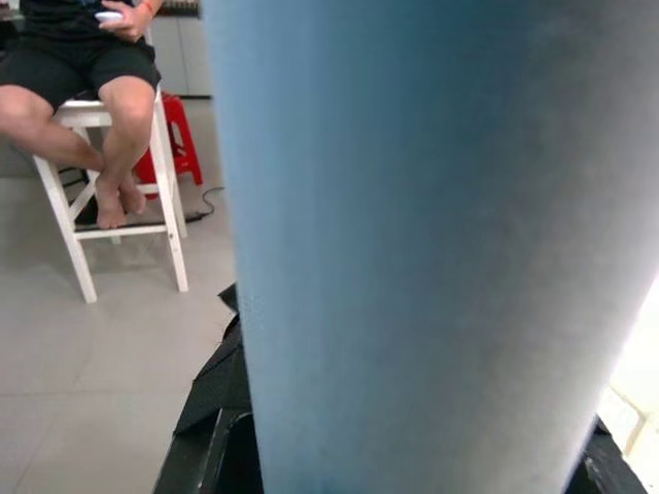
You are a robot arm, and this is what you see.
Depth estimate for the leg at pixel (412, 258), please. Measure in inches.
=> The depth is 1.9 inches.
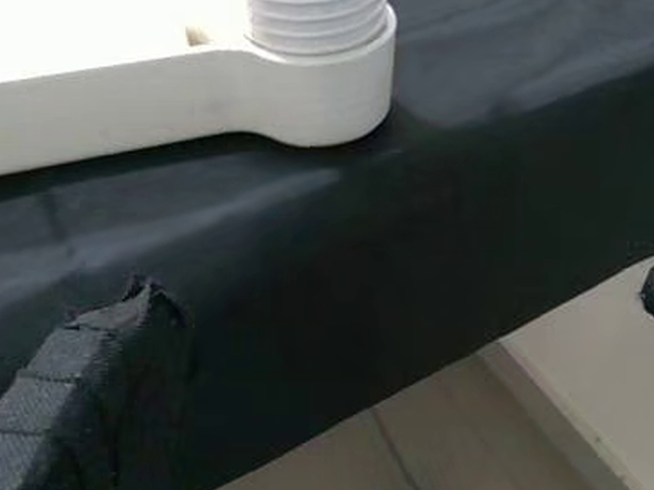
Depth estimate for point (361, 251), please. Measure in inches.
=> The depth is 9.9 inches.
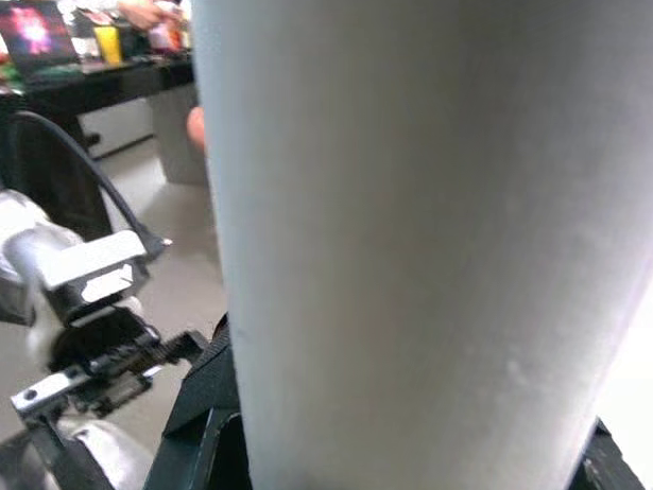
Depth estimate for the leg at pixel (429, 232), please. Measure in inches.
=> The depth is 1.8 inches.
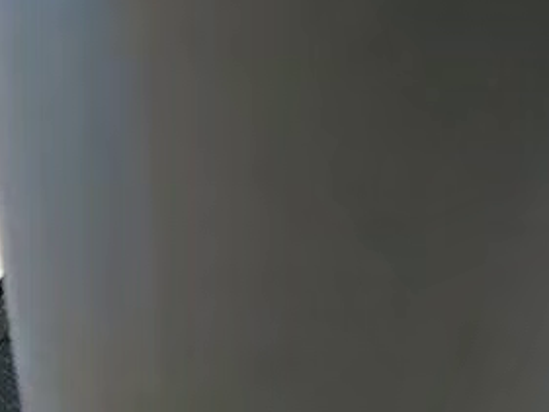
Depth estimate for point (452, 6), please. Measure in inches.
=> The depth is 1.8 inches.
